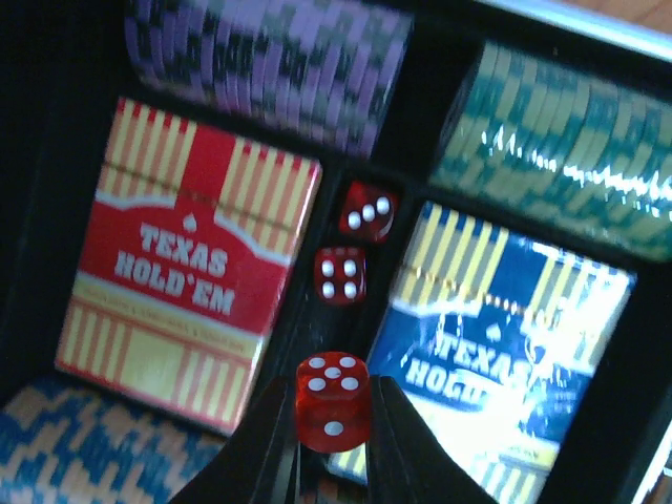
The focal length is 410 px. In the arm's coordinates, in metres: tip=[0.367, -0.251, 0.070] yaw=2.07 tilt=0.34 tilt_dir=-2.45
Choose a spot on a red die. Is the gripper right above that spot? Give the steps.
Red die: at (332, 378)
Spot straight below the gripper: (335, 402)
Offset right in the picture ≈ 0.000 m
Offset up in the picture ≈ 0.006 m
Picture right, in the arm's axes = (cos(yaw), sin(yaw)) = (cos(2.07), sin(2.07)) = (-0.479, 0.878)
Picture up, in the arm's axes = (-sin(yaw), cos(yaw)) = (-0.878, -0.479)
Move = offset right × picture right + offset up × picture up = 0.000 × (-0.479, 0.878) + 0.006 × (-0.878, -0.479) = (-0.005, -0.003) m
Target = tip + move = (0.367, -0.251) + (-0.005, -0.003) = (0.362, -0.254) m
Distance to move = √((-0.005)² + (-0.003)²) = 0.006 m
Lined up (within 0.02 m)? 0.006 < 0.02, so yes
